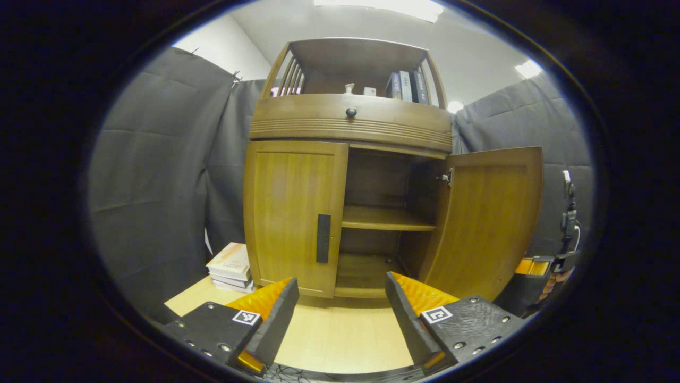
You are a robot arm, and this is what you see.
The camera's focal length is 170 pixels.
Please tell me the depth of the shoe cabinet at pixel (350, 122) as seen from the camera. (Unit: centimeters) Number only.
40.7

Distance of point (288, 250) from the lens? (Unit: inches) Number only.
17.7

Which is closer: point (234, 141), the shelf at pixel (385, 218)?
shelf at pixel (385, 218)

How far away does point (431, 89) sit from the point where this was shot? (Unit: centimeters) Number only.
47.2

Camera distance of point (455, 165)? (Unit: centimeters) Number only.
36.0

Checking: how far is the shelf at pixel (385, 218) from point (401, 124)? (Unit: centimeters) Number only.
32.5

